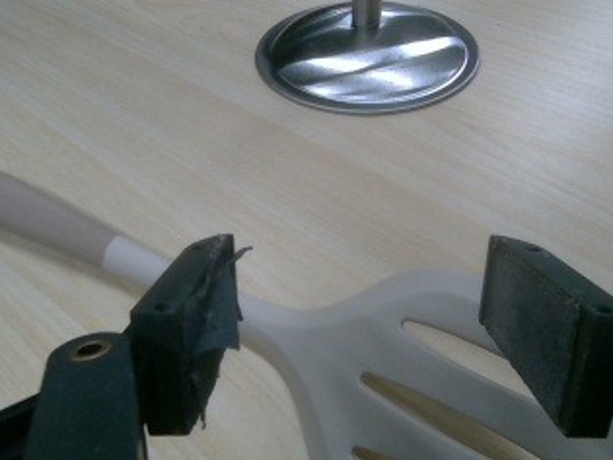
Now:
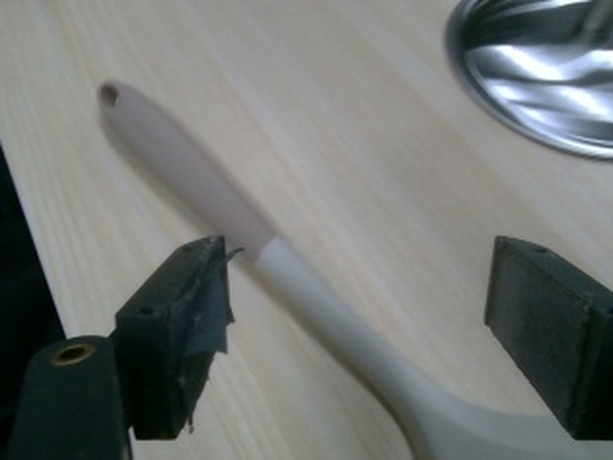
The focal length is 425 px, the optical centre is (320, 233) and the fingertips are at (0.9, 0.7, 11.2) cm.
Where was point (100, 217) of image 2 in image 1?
out of view
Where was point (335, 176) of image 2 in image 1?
[177, 184]
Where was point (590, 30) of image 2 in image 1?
[362, 26]
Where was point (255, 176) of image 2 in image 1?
[101, 203]
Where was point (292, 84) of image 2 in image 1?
[128, 129]
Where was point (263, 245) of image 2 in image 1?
[105, 247]
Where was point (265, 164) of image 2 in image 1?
[110, 192]
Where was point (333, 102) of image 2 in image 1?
[168, 132]
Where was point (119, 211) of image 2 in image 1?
out of view
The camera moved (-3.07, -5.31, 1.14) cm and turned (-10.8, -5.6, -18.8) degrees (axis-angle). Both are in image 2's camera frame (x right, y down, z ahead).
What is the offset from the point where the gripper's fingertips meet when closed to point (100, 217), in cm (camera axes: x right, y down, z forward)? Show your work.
Match in image 1: out of view, so can't triangulate
Depth ≈ 18.2 cm
Right of the camera = (x - centre x) × depth / focal length = (100 - 320) × 18.2 / 425 = -9.4 cm
Down from the camera = (y - centre y) × depth / focal length = (217 - 233) × 18.2 / 425 = -0.7 cm
Offset = (right, down, depth) - fingertips = (-9.4, -0.7, 18.2) - (0.9, 0.7, 11.2) = (-10.3, -1.4, 7.0) cm
Would the fingertips close on that exact spot? no
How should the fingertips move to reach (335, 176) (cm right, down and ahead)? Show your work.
Match in image 1: (177, 184)
Lens distortion: small
Without the rotation = (177, 184) rotated by (10.8, 5.6, 18.8) degrees = (252, 65)
Disparity in y = 65 - 176 = -111 px
Pixels from centre = 65 - 233 = -168 px
Depth = (focal length × move down - pixels from centre × move ahead) / disparity = (425 × (-5.31) - (-168) × 1.14) / (-111) = (-2256.75 - (-191.52)) / (-111) = -2065.23 / (-111) = 18.6 cm
Right of the camera = (x - centre x) × depth / focal length = (335 - 320) × 18.6 / 425 = 0.7 cm
Down from the camera = (y - centre y) × depth / focal length = (176 - 233) × 18.6 / 425 = -2.5 cm
Offset = (right, down, depth) - fingertips = (0.7, -2.5, 18.6) - (0.9, 0.7, 11.2) = (-0.2, -3.2, 7.4) cm
Would the fingertips close on that exact spot? no
